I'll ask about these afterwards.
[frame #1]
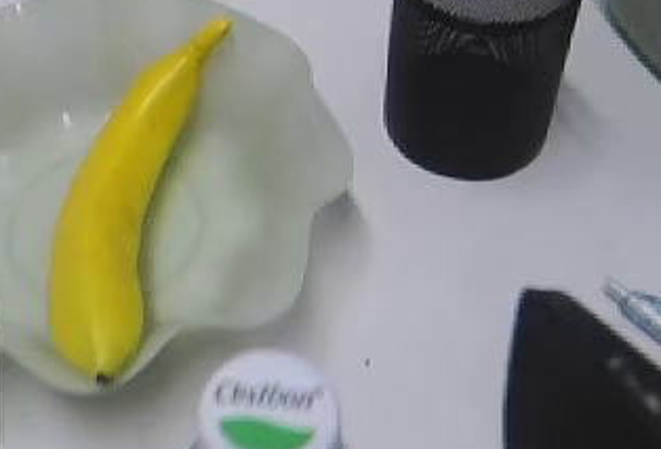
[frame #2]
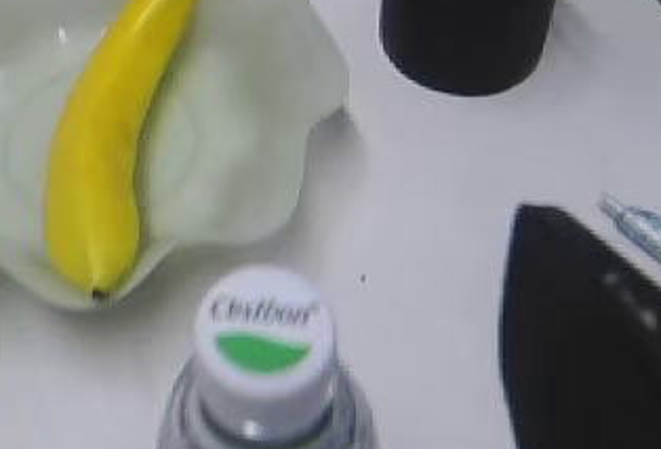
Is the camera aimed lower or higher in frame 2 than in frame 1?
Lower.
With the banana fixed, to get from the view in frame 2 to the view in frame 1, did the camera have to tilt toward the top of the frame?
Yes.
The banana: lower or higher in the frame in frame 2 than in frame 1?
Higher.
